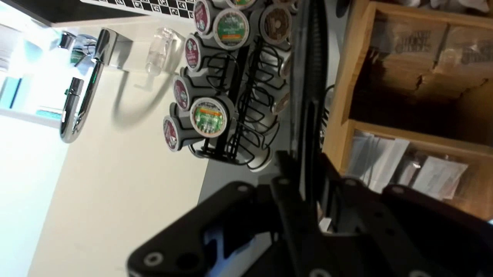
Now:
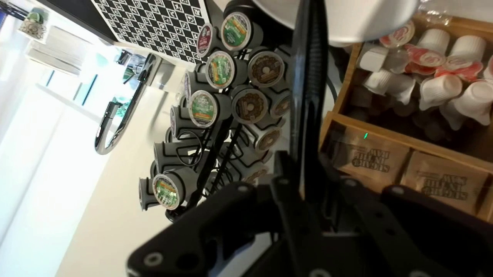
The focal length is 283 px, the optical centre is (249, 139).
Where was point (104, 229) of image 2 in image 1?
[78, 230]
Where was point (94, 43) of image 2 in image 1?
[24, 30]
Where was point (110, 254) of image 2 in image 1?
[92, 254]
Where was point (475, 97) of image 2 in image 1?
out of view
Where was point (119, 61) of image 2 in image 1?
[61, 45]
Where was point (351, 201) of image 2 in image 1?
on the gripper
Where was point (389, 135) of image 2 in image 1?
[429, 14]
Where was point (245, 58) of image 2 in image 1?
out of view
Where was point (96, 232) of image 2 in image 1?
[67, 236]
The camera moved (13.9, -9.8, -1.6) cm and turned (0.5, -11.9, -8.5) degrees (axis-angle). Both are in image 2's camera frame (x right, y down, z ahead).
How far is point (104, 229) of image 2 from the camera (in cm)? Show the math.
Same point in image 1: (78, 230)
Lens distortion: small
Without the rotation = (78, 230) rotated by (-0.5, 11.9, 8.5) degrees = (140, 204)
Disparity in x = 140 − 104 = 36 px
Pixels from centre = 140 − 249 = -109 px
Depth = (focal length × move right − pixels from centre × move ahead) ÷ disparity = (283 × 13.9 − (-109) × (-1.6)) ÷ 36 = (3933.7 − 174.4) ÷ 36 = 3759.3 ÷ 36 = 104.4 cm
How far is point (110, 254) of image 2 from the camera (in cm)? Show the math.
Same point in image 1: (92, 254)
Lens distortion: small
Without the rotation = (92, 254) rotated by (-0.5, 11.9, 8.5) degrees = (148, 228)
Disparity in x = 148 − 110 = 38 px
Pixels from centre = 148 − 249 = -101 px
Depth = (focal length × move right − pixels from centre × move ahead) ÷ disparity = (283 × 13.9 − (-101) × (-1.6)) ÷ 38 = (3933.7 − 161.6) ÷ 38 = 3772.1 ÷ 38 = 99.3 cm
